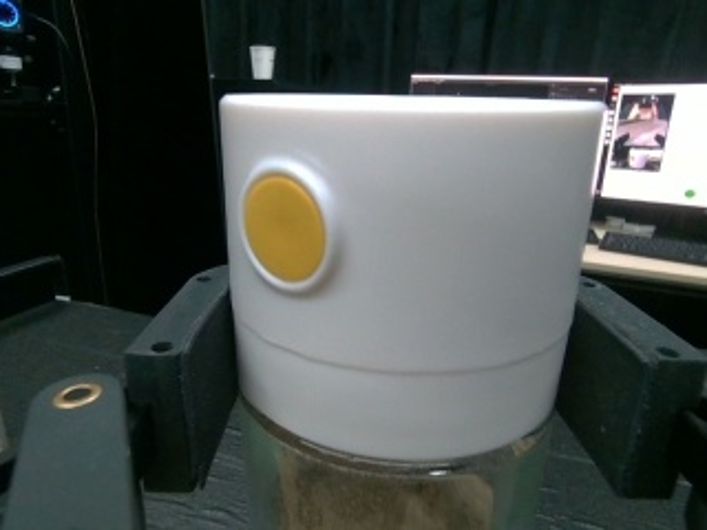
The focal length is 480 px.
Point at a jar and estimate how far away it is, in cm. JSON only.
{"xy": [407, 332], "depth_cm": 6.2}
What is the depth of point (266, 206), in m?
0.06
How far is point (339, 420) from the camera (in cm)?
6.8
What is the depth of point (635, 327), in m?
0.08
